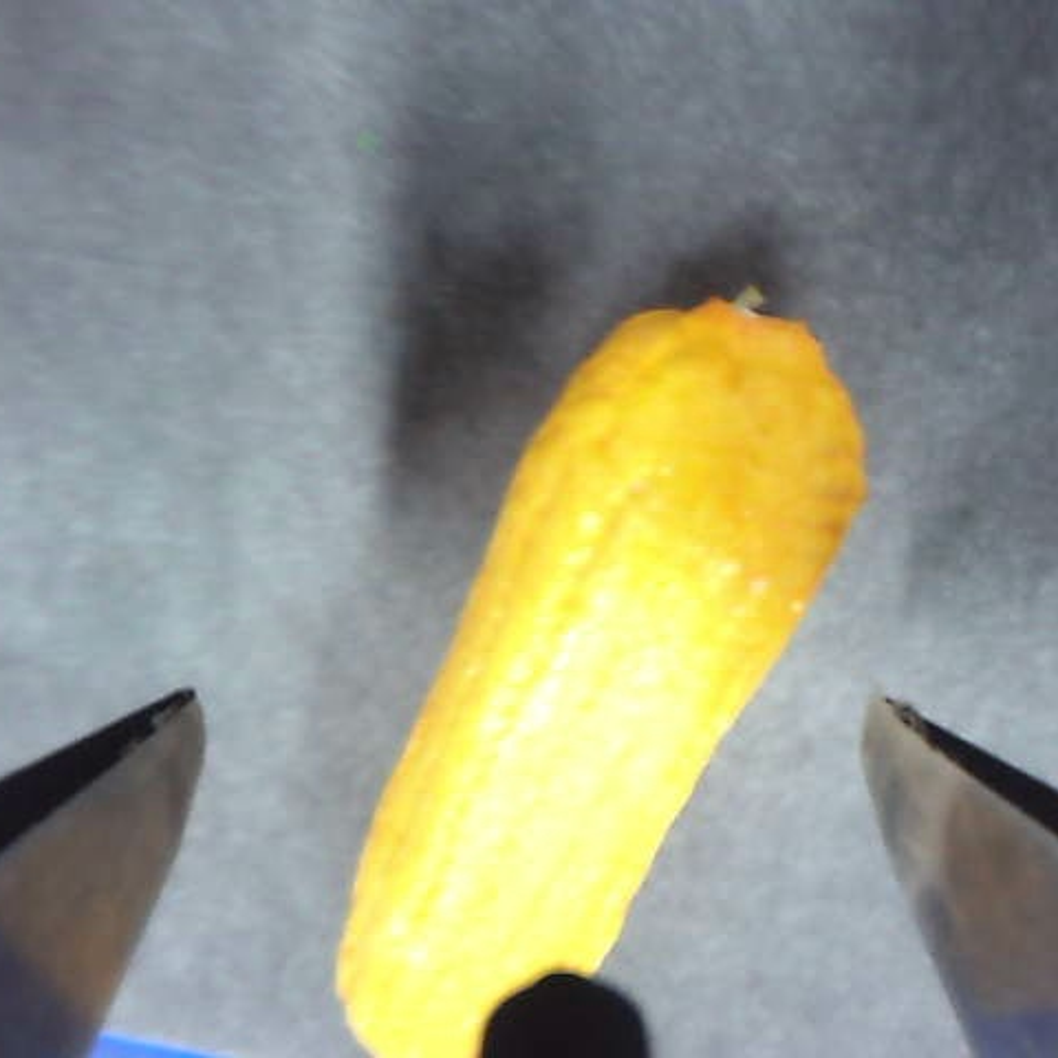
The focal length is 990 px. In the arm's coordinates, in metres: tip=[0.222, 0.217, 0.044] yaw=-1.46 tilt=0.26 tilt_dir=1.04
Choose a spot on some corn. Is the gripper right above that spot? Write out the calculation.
Corn: pixel (609, 675)
Going straight down, the gripper lands at: (550, 717)
Error right in the image ≈ 0.009 m
Error up in the image ≈ 0.009 m
Image right, in the arm's axes = (cos(yaw), sin(yaw)) = (cos(-1.46), sin(-1.46)) = (0.111, -0.994)
Image up, in the arm's axes = (-sin(yaw), cos(yaw)) = (0.994, 0.111)
Move = error right × image right + error up × image up = 0.009 × (0.111, -0.994) + 0.009 × (0.994, 0.111) = (0.010, -0.008) m
New position = tip + move = (0.222, 0.217) + (0.010, -0.008) = (0.232, 0.209) m
Distance to move = √(0.010² + (-0.008)²) = 0.013 m
Lined up (within 0.02 m)? 0.013 < 0.02, so yes
